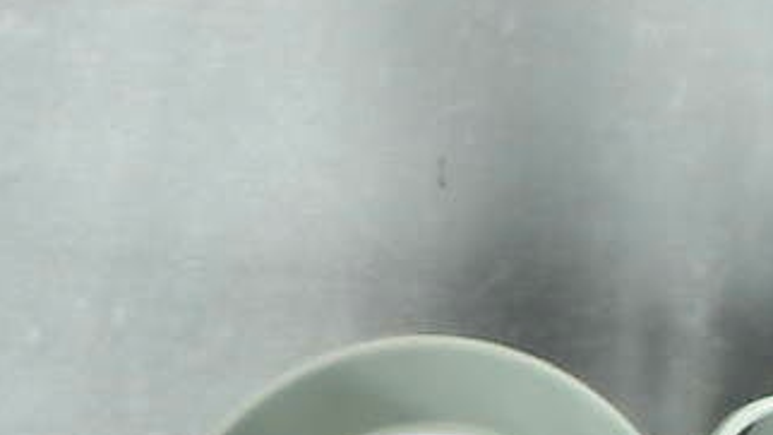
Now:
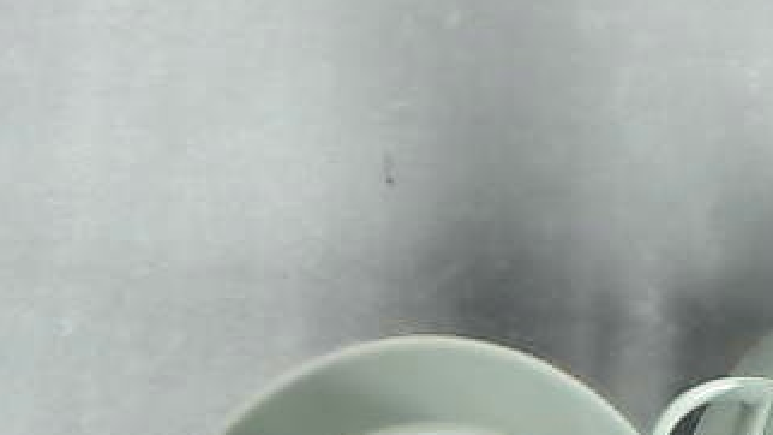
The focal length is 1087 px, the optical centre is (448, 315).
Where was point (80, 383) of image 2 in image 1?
[129, 372]
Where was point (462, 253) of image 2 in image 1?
[511, 258]
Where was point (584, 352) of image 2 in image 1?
[632, 362]
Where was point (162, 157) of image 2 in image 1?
[216, 151]
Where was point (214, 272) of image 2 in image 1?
[265, 267]
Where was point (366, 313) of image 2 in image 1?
[414, 314]
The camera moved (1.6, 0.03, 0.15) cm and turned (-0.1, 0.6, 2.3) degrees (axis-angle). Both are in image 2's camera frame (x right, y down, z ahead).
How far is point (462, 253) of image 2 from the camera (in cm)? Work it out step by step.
Match in image 1: (511, 258)
Lens distortion: small
Without the rotation = (511, 258) rotated by (0.1, -0.6, -2.3) degrees = (497, 254)
Disparity in x = 497 - 462 = 35 px
Pixels from centre = 497 - 448 = 49 px
Depth = (focal length * move right - pixels from centre * move ahead) / disparity = (1087 * 1.6 - 49 * 0.15) / 35 = (1739.2 - 7.35) / 35 = 1731.85 / 35 = 49.5 cm
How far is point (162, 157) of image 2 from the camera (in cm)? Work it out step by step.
Match in image 1: (216, 151)
Lens distortion: small
Without the rotation = (216, 151) rotated by (0.1, -0.6, -2.3) degrees = (198, 158)
Disparity in x = 198 - 162 = 36 px
Pixels from centre = 198 - 448 = -250 px
Depth = (focal length * move right - pixels from centre * move ahead) / disparity = (1087 * 1.6 - (-250) * 0.15) / 36 = (1739.2 - (-37.5)) / 36 = 1776.7 / 36 = 49.4 cm
